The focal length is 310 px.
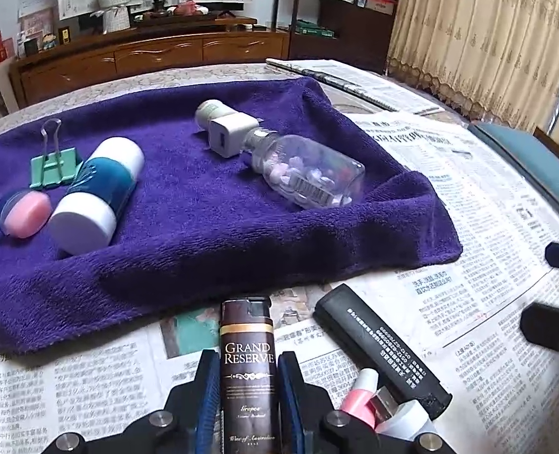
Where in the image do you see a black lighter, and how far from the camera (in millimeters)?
(250, 393), 103 millimeters

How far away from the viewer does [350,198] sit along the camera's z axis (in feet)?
0.617

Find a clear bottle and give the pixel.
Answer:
(307, 174)

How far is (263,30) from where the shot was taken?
1945 mm

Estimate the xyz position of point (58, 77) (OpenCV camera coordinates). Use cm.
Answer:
(-128.9, -100.3, 138.3)

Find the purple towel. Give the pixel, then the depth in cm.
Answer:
(177, 244), 11.7 cm

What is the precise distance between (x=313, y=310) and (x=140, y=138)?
209 millimetres

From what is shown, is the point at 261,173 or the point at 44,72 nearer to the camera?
the point at 261,173

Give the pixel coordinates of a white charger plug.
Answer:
(227, 134)

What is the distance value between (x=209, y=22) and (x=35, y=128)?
6.252 feet

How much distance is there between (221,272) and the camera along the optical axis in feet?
0.424

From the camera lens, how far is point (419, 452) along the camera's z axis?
57 mm

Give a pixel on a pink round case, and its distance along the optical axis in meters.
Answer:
(25,214), 0.145 meters

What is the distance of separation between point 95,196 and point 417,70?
2.855 metres

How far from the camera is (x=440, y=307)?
0.523ft

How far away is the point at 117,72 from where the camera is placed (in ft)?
5.183

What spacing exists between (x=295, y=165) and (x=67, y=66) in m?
1.989

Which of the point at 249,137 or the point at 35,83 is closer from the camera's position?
the point at 249,137

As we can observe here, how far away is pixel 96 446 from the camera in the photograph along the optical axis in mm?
55

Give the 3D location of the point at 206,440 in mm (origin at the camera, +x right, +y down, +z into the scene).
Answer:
(-20, 60, 71)

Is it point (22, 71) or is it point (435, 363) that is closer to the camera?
point (435, 363)

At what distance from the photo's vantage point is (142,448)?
54 millimetres

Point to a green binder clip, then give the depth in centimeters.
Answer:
(53, 166), 18.7 centimeters
